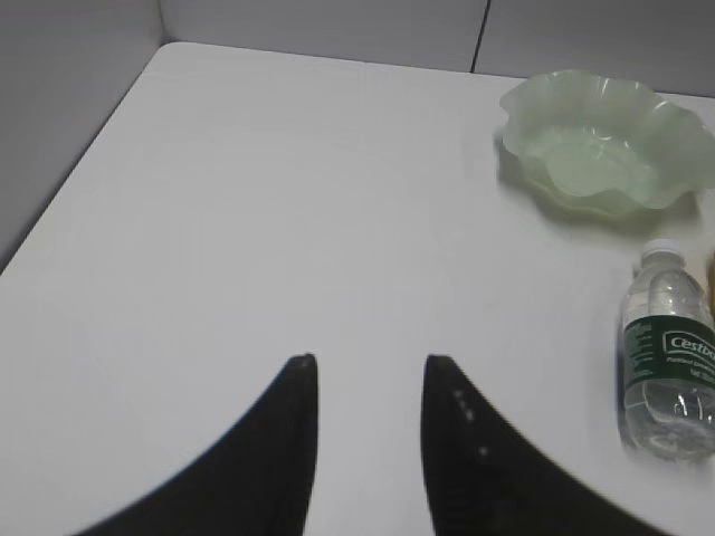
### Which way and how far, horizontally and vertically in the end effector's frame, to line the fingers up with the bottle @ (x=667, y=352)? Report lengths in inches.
8 in to the right; 5 in down

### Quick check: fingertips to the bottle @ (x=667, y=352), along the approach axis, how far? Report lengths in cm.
about 22 cm

